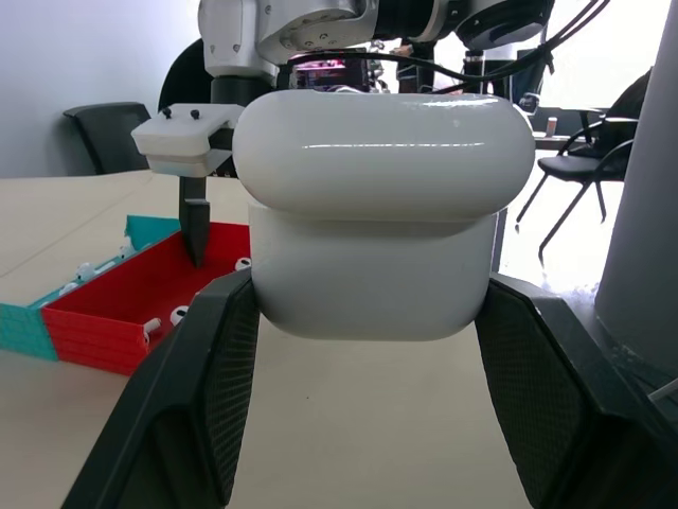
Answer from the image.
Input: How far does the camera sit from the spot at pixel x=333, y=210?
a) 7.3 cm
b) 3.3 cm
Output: a
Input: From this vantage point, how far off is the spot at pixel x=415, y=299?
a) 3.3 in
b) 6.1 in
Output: a
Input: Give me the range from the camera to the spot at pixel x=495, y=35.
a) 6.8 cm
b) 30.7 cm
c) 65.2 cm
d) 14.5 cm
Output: b
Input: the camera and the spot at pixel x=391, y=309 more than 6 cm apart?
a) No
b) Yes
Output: b
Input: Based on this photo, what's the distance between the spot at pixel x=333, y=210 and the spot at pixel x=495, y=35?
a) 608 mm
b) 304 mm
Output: b
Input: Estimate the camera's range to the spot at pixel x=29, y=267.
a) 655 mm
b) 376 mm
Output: b
